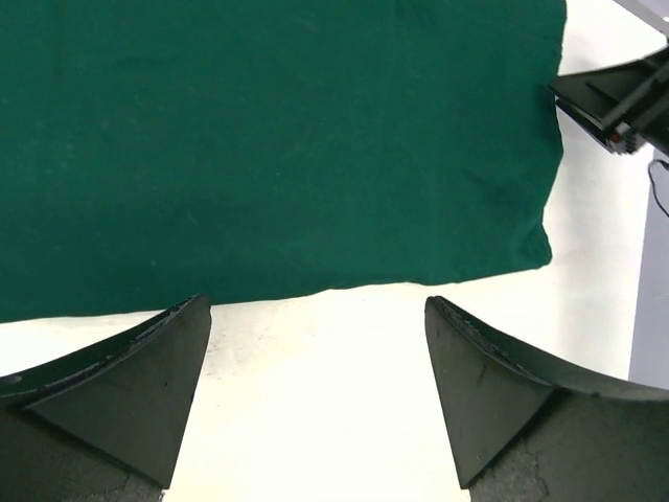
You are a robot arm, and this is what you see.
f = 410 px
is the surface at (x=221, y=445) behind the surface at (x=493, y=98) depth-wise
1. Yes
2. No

2

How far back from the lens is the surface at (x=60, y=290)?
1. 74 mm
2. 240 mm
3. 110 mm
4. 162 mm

2

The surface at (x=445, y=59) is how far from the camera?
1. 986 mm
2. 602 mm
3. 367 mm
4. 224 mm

3

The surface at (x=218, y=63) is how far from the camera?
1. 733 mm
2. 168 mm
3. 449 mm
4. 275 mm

4

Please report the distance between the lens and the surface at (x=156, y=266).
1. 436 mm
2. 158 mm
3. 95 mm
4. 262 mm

4

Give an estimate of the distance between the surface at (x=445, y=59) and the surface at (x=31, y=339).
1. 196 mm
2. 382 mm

2

